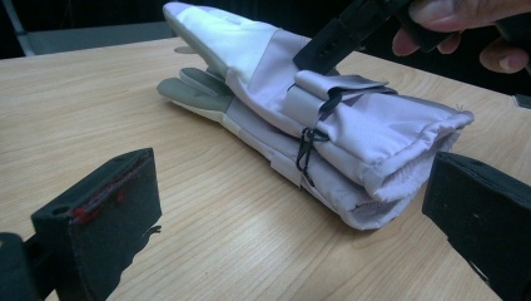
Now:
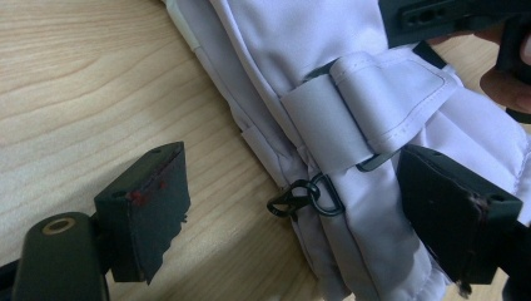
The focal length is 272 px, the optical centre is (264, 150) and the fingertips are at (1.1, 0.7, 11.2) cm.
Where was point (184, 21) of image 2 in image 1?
[232, 121]
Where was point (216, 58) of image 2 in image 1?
[249, 127]
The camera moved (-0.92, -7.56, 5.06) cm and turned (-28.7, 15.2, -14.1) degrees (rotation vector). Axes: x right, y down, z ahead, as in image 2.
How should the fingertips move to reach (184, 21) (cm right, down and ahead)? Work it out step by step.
Same point in image 1: (232, 121)
Lens distortion: small
Without the rotation = (232, 121) rotated by (28.7, -15.2, 14.1) degrees = (168, -68)
Parallax in y = -68 - 21 = -89 px
Pixels from centre = -68 - 150 = -218 px
Depth = (focal length × move down - pixels from centre × move ahead) / parallax = (272 × (-7.56) - (-218) × 5.06) / (-89) = (-2056.32 - (-1103.08)) / (-89) = -953.24 / (-89) = 10.7 cm
Right of the camera = (x - centre x) × depth / focal length = (184 - 264) × 10.7 / 272 = -3.1 cm
Down from the camera = (y - centre y) × depth / focal length = (21 - 150) × 10.7 / 272 = -5.1 cm
Offset = (right, down, depth) - fingertips = (-3.1, -5.1, 10.7) - (1.1, 0.7, 11.2) = (-4.2, -5.8, -0.5) cm
If I closed now, would that point be between the fingertips? no
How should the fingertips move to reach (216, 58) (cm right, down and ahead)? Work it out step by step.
Same point in image 1: (249, 127)
Lens distortion: small
Without the rotation = (249, 127) rotated by (28.7, -15.2, 14.1) degrees = (190, -50)
Parallax in y = -50 - 58 = -108 px
Pixels from centre = -50 - 150 = -200 px
Depth = (focal length × move down - pixels from centre × move ahead) / parallax = (272 × (-7.56) - (-200) × 5.06) / (-108) = (-2056.32 - (-1012)) / (-108) = -1044.32 / (-108) = 9.7 cm
Right of the camera = (x - centre x) × depth / focal length = (216 - 264) × 9.7 / 272 = -1.7 cm
Down from the camera = (y - centre y) × depth / focal length = (58 - 150) × 9.7 / 272 = -3.3 cm
Offset = (right, down, depth) - fingertips = (-1.7, -3.3, 9.7) - (1.1, 0.7, 11.2) = (-2.8, -4.0, -1.5) cm
If I closed now, would that point be between the fingertips? no
